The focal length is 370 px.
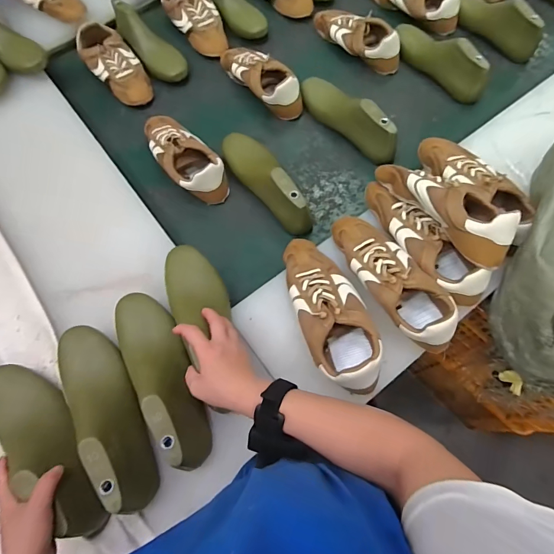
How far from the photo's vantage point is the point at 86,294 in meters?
0.646

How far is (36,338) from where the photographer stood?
23.56 inches

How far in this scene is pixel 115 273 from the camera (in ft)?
2.181

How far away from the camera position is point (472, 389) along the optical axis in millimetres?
946

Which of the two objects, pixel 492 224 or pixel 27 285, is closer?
pixel 492 224

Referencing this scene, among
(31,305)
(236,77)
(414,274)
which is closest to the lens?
(414,274)

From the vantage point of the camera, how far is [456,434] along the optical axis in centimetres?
122.7

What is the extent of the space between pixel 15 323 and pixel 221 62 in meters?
0.707

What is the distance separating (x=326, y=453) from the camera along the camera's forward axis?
36.9 centimetres

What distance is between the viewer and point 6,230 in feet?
2.185

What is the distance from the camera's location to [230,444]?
1.750 ft

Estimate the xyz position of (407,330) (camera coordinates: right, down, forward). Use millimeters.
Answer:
(186, 76, 517)

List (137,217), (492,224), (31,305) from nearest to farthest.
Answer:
1. (492,224)
2. (31,305)
3. (137,217)

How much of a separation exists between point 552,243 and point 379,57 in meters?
0.575

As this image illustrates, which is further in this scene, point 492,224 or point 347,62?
point 347,62

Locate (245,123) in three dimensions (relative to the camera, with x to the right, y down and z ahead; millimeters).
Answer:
(-70, -349, 824)

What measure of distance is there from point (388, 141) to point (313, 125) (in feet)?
0.663

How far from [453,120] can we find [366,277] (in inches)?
20.31

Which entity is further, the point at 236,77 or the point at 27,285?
the point at 236,77

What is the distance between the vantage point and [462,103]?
0.799 meters

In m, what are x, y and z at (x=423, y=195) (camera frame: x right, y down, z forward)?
(0.224, -0.125, 0.548)

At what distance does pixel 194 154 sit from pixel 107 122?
0.232m

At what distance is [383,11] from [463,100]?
353mm
